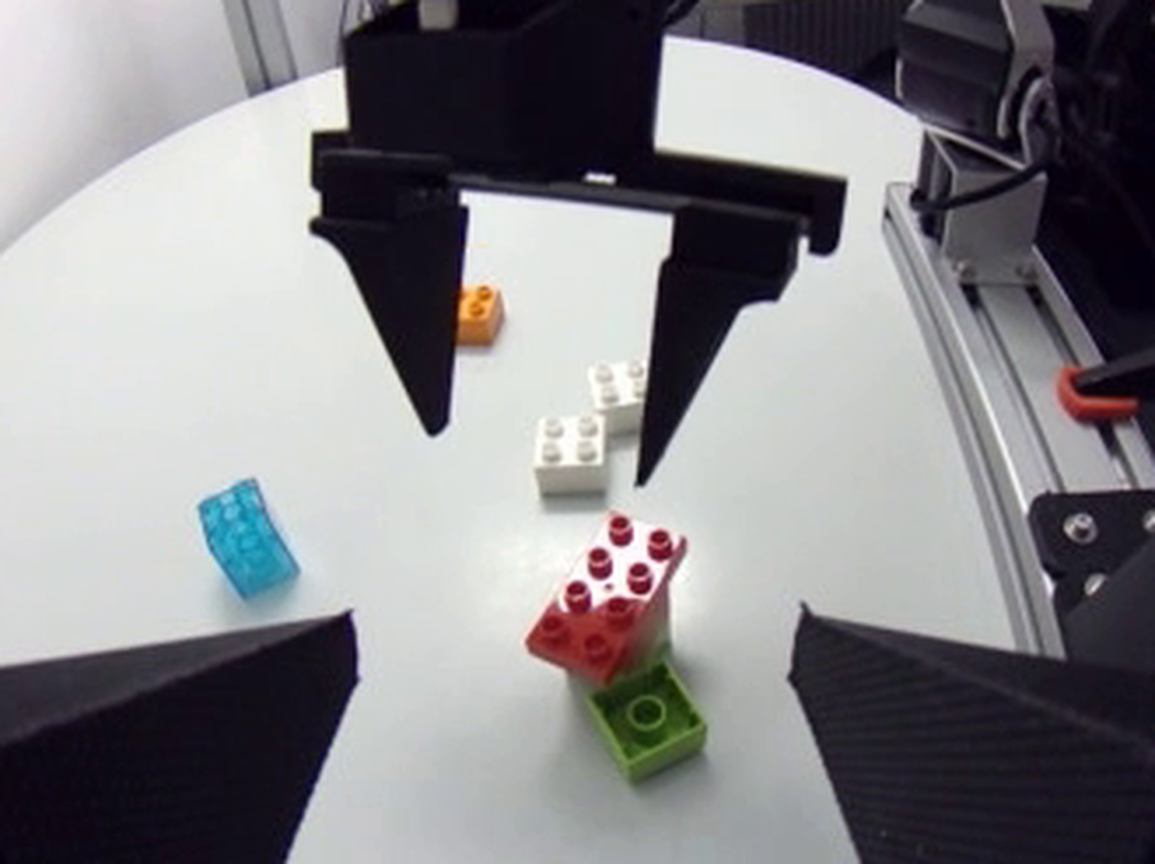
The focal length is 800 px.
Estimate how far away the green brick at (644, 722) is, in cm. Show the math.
Actual size ≈ 3.3 cm
Opposite edges: (606, 741), (688, 701)
Size in pixels = √((688 − 606)² + (741 − 701)²) = 91 px
Distance from the camera = focal length × actual size ÷ size in pixels = 800 × 3.3 ÷ 91 = 29.0 cm
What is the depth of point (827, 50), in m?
1.29
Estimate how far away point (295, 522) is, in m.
0.38
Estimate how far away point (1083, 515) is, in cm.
26.1
